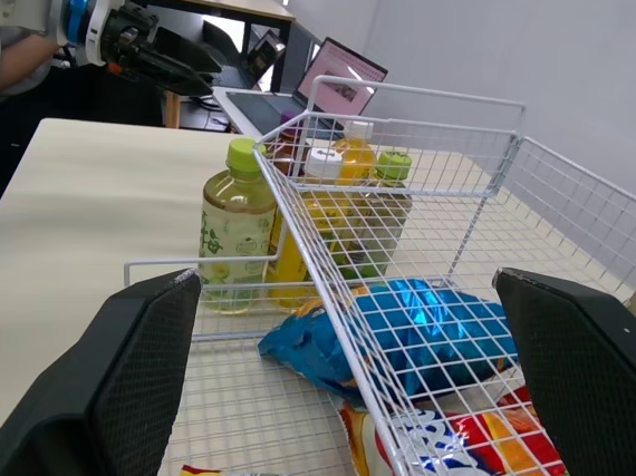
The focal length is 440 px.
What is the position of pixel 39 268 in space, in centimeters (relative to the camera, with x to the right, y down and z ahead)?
(-24.6, 2.7, 38.3)

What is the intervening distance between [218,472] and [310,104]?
22.6 centimetres

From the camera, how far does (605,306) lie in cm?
7.3

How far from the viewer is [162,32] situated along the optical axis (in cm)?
40.7

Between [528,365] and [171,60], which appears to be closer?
[528,365]

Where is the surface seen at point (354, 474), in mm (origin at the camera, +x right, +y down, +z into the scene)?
(23, 150, 275)

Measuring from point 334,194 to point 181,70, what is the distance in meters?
0.183

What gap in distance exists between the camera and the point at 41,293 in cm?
35.9

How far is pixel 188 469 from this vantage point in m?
0.252

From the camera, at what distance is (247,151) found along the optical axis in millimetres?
320

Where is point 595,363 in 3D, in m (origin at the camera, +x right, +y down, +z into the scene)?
(0.044, 0.020, 0.068)

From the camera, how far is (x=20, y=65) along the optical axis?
0.953m

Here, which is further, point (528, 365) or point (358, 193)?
point (358, 193)

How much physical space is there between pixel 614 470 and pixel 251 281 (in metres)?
0.320

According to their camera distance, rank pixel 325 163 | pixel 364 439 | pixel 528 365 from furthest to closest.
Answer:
pixel 325 163
pixel 364 439
pixel 528 365

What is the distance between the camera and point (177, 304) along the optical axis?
3.37 inches

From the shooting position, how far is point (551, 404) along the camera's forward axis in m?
0.080

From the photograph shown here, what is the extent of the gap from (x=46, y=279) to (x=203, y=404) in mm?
188

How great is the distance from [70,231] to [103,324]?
16.65 inches

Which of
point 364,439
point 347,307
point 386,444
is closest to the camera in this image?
point 386,444

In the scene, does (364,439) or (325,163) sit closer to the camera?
(364,439)

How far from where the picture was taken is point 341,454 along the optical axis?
11.28 inches

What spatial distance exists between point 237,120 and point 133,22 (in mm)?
739
